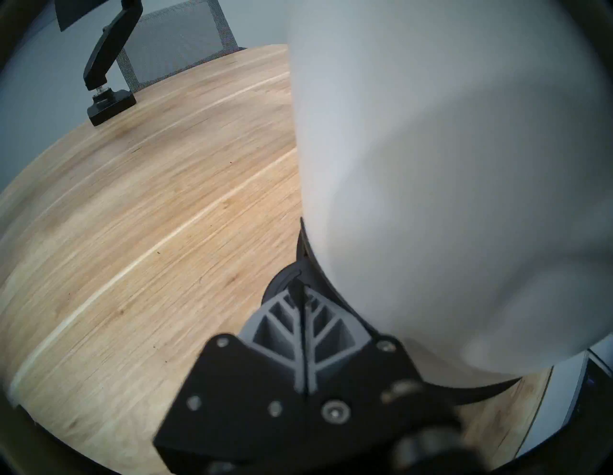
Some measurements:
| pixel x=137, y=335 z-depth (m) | 0.132 |
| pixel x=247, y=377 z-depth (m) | 0.059 |
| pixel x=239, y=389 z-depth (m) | 0.055 |
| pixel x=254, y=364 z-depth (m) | 0.063 |
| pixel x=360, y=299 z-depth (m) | 0.079 |
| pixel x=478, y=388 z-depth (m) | 0.090 |
